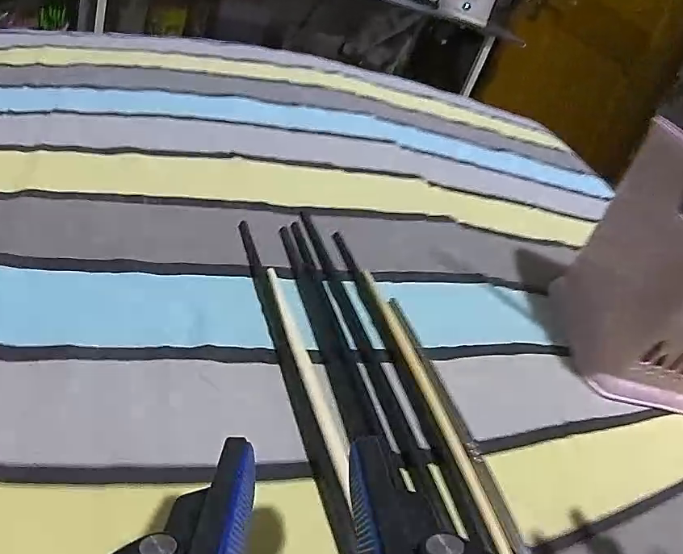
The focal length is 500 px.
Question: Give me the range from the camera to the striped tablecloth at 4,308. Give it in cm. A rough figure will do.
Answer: 17 cm.

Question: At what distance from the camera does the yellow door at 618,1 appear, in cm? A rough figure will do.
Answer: 131 cm.

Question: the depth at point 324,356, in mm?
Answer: 211 mm.

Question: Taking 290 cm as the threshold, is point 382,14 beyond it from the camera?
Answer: No.

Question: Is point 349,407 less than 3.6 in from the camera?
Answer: No.

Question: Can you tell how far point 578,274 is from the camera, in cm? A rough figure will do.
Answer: 29 cm.

